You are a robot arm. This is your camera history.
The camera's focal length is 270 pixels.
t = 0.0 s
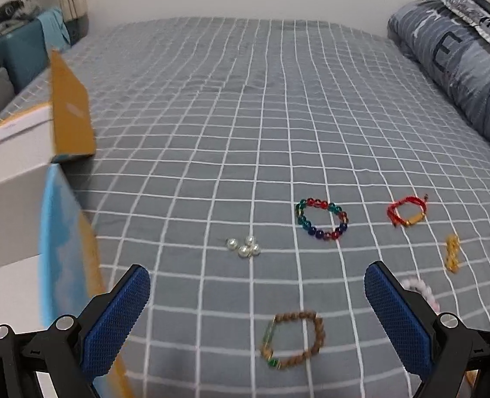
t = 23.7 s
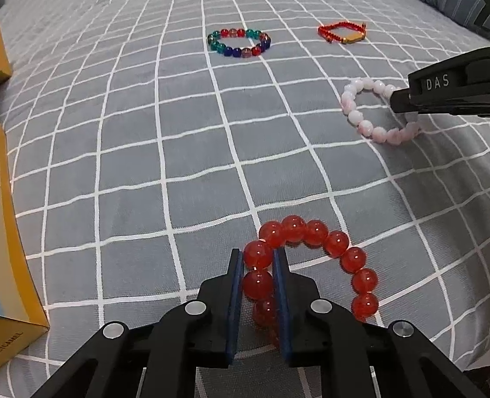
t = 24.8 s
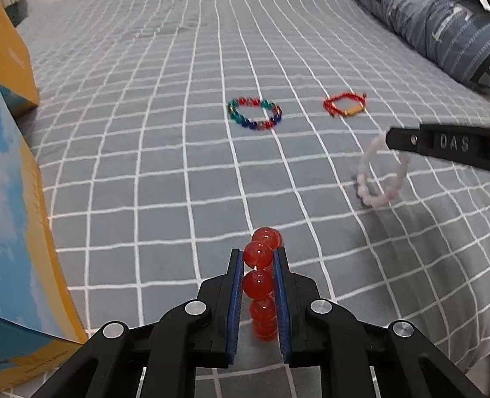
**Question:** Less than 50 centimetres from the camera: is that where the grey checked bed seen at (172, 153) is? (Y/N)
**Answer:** Y

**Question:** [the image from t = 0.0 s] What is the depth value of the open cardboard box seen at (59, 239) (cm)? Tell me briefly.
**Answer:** That's 17 centimetres.

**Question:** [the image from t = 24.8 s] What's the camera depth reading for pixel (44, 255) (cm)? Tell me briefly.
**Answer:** It's roughly 17 centimetres from the lens.

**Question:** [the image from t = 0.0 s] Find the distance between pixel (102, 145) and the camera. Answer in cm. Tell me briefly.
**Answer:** About 42 centimetres from the camera.

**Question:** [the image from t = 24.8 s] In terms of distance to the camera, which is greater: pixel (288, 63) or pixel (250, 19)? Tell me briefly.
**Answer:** Pixel (250, 19) sits farther back.

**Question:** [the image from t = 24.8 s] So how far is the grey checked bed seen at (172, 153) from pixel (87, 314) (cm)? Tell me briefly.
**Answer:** About 17 centimetres apart.

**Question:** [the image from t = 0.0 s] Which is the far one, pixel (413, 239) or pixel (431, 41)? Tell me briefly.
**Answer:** Pixel (431, 41) is farther.

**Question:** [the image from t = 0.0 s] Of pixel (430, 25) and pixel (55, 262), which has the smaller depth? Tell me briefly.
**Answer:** Pixel (55, 262) is closest.

